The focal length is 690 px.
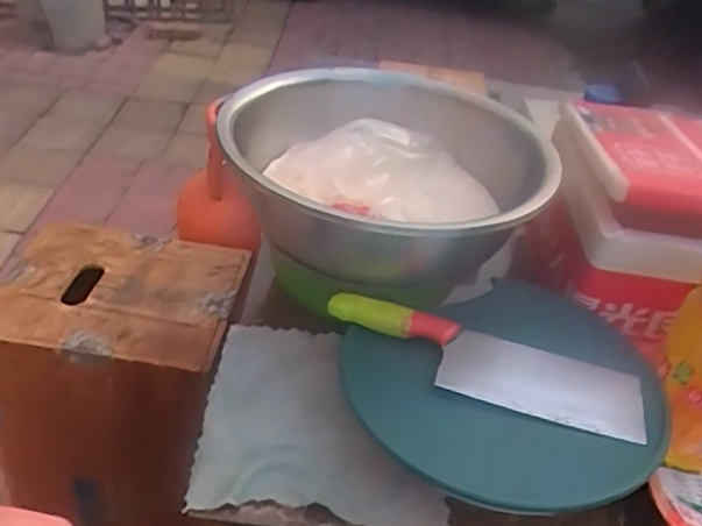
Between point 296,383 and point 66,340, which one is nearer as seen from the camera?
point 296,383

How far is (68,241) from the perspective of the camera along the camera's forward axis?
3.231 ft

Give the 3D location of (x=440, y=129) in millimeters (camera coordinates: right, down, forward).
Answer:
(113, -167, 865)

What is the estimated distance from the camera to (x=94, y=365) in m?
0.838

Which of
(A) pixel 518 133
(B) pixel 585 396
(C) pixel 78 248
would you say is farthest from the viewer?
(C) pixel 78 248

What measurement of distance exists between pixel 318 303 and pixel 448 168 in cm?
24.1

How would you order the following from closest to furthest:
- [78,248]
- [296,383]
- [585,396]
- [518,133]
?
[585,396]
[296,383]
[518,133]
[78,248]

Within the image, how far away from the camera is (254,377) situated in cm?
71.0

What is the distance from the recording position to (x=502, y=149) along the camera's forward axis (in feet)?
2.814

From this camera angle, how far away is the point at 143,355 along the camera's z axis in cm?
82.8

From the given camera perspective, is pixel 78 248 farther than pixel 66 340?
Yes

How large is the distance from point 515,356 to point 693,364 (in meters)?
0.169

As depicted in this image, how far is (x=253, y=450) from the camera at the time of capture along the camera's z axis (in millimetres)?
638

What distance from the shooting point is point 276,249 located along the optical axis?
0.740 meters

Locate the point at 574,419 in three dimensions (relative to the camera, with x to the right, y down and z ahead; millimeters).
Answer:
(200, 140, 616)

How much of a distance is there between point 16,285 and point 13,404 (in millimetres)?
154

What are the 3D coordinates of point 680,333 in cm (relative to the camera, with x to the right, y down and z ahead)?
(32.0, 6.8, 66.8)

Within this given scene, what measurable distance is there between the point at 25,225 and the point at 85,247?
1.184 m

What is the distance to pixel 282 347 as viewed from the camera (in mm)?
749

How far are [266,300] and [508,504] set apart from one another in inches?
17.79

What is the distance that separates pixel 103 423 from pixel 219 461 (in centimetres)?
32.5

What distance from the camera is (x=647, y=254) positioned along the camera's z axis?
2.447 ft

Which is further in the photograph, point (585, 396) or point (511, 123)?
point (511, 123)
